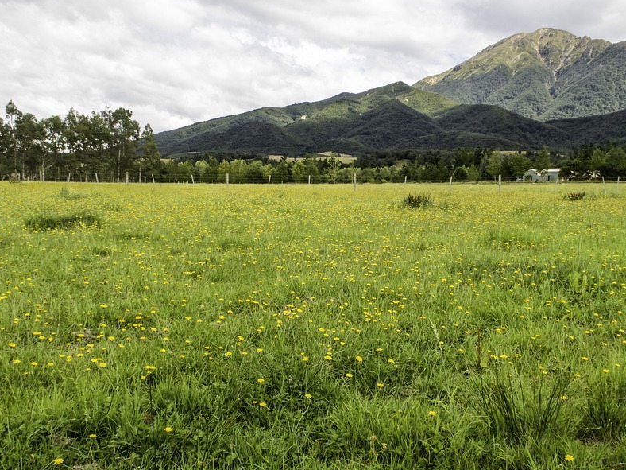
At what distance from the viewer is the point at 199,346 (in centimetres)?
429

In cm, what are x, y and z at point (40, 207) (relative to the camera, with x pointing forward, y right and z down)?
(1787, -1125, -111)

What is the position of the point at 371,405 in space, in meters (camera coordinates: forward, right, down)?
(3.22, 0.46, 1.33)

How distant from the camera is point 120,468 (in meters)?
2.46

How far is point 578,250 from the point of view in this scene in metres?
8.18

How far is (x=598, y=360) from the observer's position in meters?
4.03

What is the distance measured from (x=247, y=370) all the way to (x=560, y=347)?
10.6 ft

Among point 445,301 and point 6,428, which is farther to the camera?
point 445,301

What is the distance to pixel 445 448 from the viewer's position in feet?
9.25

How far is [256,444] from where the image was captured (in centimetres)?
284

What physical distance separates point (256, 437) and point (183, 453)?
49 centimetres

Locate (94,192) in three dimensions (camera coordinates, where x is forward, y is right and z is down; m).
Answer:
(30.73, -15.53, -3.00)

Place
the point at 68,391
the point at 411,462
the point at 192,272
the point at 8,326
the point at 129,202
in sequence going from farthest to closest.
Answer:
1. the point at 129,202
2. the point at 192,272
3. the point at 8,326
4. the point at 68,391
5. the point at 411,462

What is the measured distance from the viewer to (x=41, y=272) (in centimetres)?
723

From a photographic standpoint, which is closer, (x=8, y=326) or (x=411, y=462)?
(x=411, y=462)

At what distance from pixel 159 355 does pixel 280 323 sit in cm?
138

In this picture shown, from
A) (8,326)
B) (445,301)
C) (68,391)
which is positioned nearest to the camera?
(68,391)

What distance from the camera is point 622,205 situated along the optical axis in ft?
66.1

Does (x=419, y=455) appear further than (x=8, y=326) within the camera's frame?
No

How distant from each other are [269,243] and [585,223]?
10.5m

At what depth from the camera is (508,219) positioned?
1491 cm

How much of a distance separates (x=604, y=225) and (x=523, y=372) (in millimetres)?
11842

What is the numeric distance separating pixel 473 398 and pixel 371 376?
0.91 metres
